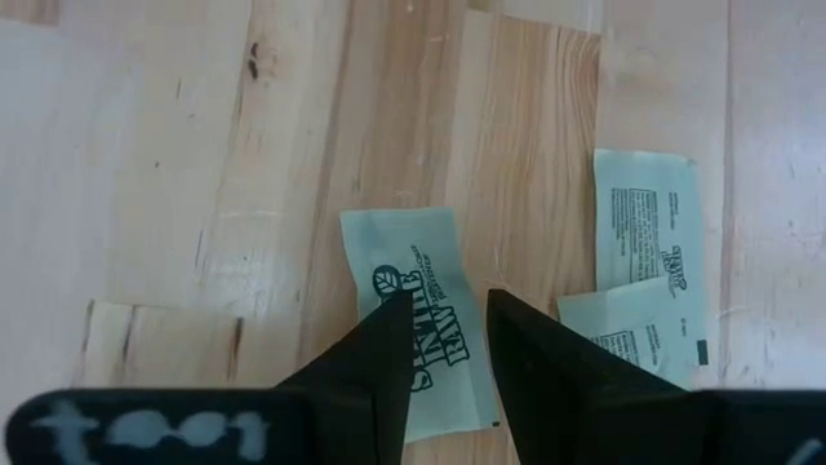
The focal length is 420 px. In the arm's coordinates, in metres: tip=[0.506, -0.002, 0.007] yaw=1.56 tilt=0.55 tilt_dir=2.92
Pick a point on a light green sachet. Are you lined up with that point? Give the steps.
Light green sachet: at (400, 240)
Where the gripper would land: (453, 309)
Gap right in the picture ≈ -0.013 m
Gap up in the picture ≈ 0.018 m
Picture right, in the arm's axes = (cos(yaw), sin(yaw)) = (cos(1.56), sin(1.56)) = (0.011, 1.000)
Picture up, in the arm's axes = (-sin(yaw), cos(yaw)) = (-1.000, 0.011)
Move = gap right × picture right + gap up × picture up = -0.013 × (0.011, 1.000) + 0.018 × (-1.000, 0.011) = (-0.018, -0.013) m
New position = tip + move = (0.506, -0.002) + (-0.018, -0.013) = (0.488, -0.015) m
Length of the move = √((-0.018)² + (-0.013)²) = 0.022 m
Lined up (within 0.02 m)? 0.022 ≥ 0.02, so no
